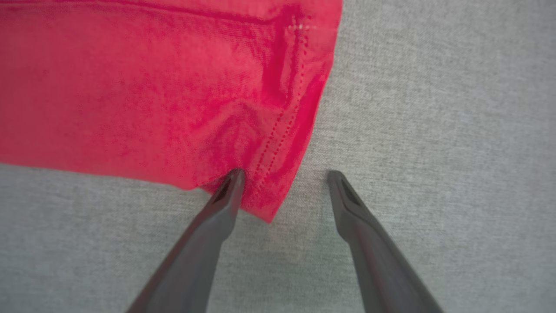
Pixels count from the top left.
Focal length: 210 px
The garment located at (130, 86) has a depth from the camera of 9 centimetres.
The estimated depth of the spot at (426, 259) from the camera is 11 centimetres.
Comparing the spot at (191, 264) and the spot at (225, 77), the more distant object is the spot at (225, 77).
